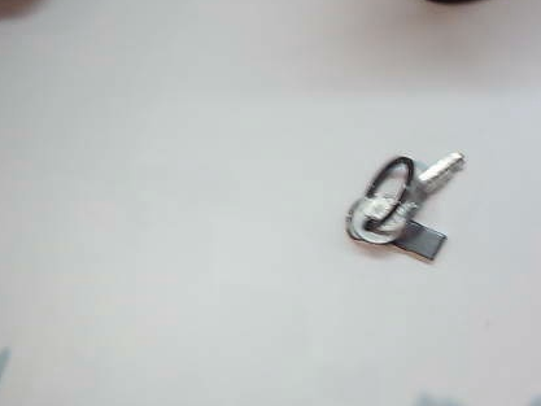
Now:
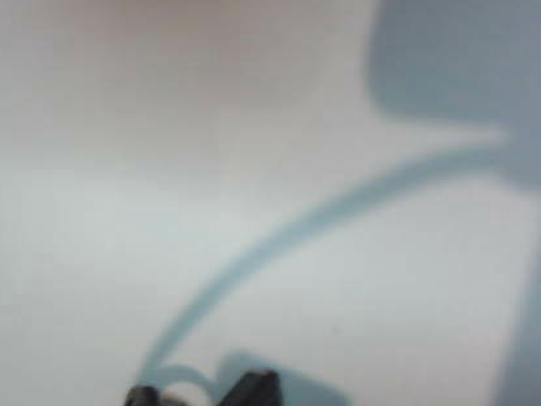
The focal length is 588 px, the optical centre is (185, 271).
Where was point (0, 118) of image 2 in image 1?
[306, 74]
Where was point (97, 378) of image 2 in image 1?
[349, 178]
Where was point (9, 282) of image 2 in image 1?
[296, 148]
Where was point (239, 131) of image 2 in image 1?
[447, 64]
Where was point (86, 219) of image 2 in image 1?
[355, 110]
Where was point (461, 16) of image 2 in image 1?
out of view
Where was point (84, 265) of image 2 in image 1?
[350, 130]
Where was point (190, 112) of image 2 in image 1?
[423, 59]
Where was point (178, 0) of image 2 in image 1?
[424, 20]
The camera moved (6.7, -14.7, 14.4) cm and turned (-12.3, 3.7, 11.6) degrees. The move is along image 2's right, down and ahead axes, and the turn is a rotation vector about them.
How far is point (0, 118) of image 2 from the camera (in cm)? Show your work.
Same point in image 1: (306, 74)
Lens distortion: small
Without the rotation = (306, 74) rotated by (12.3, -3.7, -11.6) degrees = (218, -96)
Shift in x = 218 - 0 = 218 px
Pixels from centre = 218 - 185 = 33 px
Depth = (focal length * move right - pixels from centre * move ahead) / shift = (588 * 6.7 - 33 * 14.4) / 218 = (3939.6 - 475.2) / 218 = 3464.4 / 218 = 15.9 cm
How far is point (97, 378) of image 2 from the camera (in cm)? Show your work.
Same point in image 1: (349, 178)
Lens distortion: small
Without the rotation = (349, 178) rotated by (12.3, -3.7, -11.6) degrees = (282, 16)
Shift in y = 16 - 378 = -362 px
Pixels from centre = 16 - 271 = -255 px
Depth = (focal length * move down - pixels from centre * move ahead) / shift = (588 * (-14.7) - (-255) * 14.4) / (-362) = (-8643.6 - (-3672)) / (-362) = -4971.6 / (-362) = 13.7 cm
